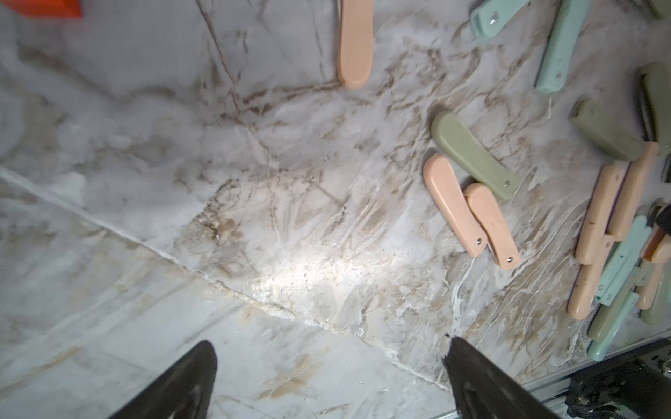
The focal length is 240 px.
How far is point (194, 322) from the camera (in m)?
0.172
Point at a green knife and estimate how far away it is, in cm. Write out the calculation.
Position in the image: (455, 140)
Edge pixels: (463, 167), (483, 147)
Size in pixels = sqrt((483 - 463)^2 + (167 - 147)^2) = 28 px
True size ≈ 2.2 cm
Distance = focal length * true size / size in pixels = 240 * 2.2 / 28 = 18.9 cm
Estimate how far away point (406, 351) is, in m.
0.233
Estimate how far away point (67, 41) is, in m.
0.120
